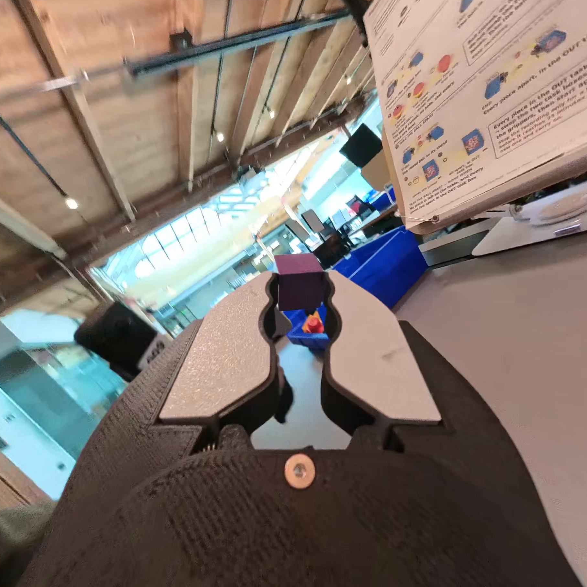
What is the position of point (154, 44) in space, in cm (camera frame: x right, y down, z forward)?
(-143.7, -257.9, 270.4)

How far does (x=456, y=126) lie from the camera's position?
1.154 ft

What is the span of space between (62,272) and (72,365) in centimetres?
182.1

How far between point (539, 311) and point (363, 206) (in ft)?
15.341

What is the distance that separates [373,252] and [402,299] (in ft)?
0.622

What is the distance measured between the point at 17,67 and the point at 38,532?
11.407ft

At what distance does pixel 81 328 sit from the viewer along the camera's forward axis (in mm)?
213

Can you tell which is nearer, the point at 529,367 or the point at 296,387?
the point at 529,367

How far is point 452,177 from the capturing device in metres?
0.363

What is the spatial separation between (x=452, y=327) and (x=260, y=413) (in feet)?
1.074

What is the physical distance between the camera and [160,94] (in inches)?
129.42

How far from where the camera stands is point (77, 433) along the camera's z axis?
4.371 m

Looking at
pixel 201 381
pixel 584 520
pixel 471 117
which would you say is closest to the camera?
pixel 201 381

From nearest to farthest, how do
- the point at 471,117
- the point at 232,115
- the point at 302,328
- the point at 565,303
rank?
the point at 565,303, the point at 471,117, the point at 302,328, the point at 232,115

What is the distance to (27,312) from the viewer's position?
4.790m

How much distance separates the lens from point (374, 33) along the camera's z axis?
0.472 m

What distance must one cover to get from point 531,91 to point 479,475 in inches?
16.21

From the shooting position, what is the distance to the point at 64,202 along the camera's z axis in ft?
12.582

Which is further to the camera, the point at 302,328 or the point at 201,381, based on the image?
the point at 302,328

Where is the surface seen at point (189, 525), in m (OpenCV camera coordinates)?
(-0.017, 0.039, 0.044)

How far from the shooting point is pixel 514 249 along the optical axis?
0.380 metres

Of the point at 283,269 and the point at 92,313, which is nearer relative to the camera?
the point at 283,269

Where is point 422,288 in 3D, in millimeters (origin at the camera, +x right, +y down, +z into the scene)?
(240, -9, 474)
